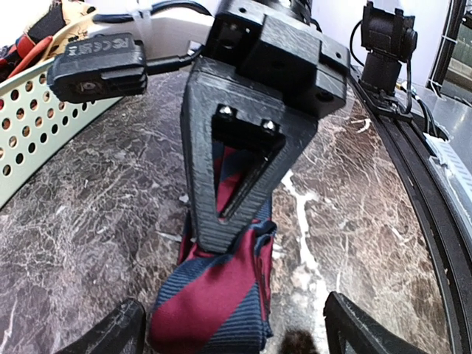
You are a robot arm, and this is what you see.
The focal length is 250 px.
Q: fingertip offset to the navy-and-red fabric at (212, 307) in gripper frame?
Looks like 0.8 cm to the left, 1.4 cm up and 0.8 cm back.
